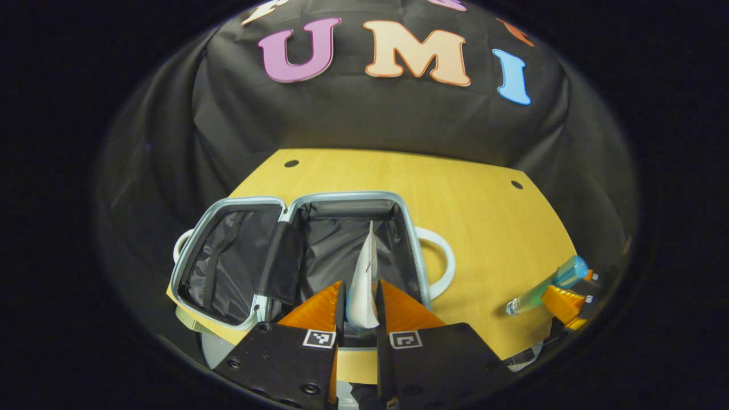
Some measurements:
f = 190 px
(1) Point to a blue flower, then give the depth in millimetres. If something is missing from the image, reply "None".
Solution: None
(2) Estimate how far from the lens the white handle at (441, 267) is. If something is missing from the image, reply "None".
Solution: Approx. 309 millimetres
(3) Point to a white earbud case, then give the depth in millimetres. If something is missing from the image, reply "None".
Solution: None
